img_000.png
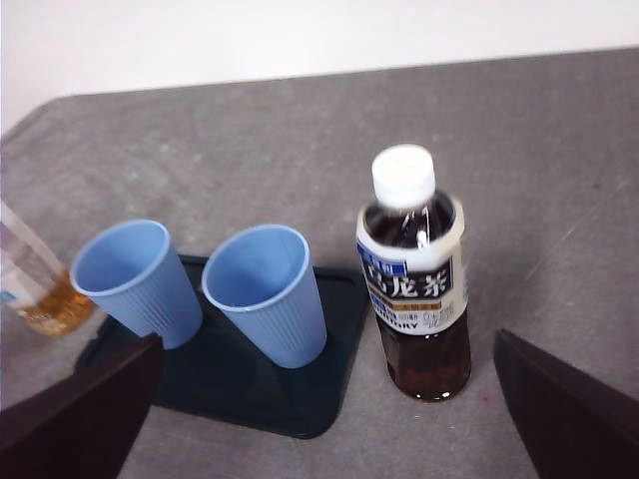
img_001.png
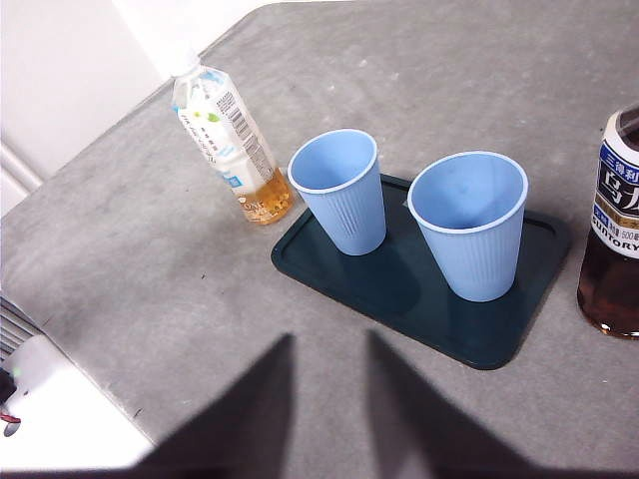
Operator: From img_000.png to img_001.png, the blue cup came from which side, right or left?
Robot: Left
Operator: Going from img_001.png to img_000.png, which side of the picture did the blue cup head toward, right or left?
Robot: Left
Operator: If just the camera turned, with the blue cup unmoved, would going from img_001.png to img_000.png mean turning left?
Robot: No
